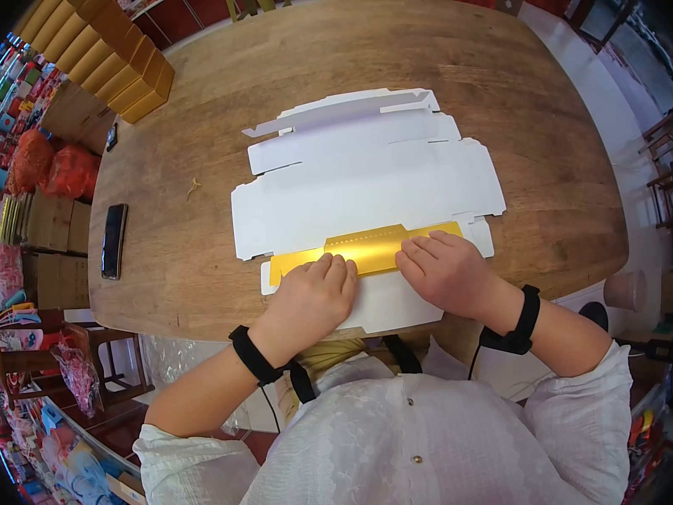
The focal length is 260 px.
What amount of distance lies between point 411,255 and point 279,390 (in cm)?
42.3

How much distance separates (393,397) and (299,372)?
0.223 metres

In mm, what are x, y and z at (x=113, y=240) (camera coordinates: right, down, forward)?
(-471, -26, 395)

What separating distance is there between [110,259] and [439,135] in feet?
2.188

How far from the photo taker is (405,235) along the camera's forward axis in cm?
32.7

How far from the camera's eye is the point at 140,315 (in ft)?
1.228

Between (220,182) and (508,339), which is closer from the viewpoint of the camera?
(508,339)

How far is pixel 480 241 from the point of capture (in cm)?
31.4

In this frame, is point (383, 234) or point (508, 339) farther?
point (383, 234)

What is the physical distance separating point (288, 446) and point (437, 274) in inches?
9.38

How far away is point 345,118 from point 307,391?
1.373 feet

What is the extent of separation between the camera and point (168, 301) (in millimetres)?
370

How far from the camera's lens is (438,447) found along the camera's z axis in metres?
0.180

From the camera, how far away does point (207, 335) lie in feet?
1.161

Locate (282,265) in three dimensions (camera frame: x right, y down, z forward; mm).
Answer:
(-69, 16, 329)

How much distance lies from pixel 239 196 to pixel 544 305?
42.9cm

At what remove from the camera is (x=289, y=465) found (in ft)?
0.614

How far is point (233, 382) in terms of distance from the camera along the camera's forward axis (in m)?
0.223

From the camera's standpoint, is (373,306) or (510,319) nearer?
(510,319)

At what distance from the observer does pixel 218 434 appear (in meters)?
0.900

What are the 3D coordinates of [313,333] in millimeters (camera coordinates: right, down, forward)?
(-22, 77, 239)
